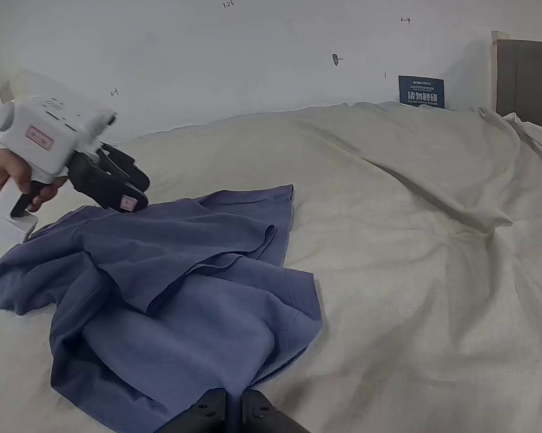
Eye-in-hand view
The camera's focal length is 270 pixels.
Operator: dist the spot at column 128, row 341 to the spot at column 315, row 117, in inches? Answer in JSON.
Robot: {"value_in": 26.3}
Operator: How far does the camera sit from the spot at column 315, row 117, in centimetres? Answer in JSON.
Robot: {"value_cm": 68.2}
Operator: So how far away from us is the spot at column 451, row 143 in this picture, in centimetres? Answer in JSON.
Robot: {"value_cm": 43.5}
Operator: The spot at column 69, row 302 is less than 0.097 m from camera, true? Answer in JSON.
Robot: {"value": false}
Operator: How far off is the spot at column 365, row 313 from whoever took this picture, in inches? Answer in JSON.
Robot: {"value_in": 6.9}
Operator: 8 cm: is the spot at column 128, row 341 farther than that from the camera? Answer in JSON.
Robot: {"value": true}
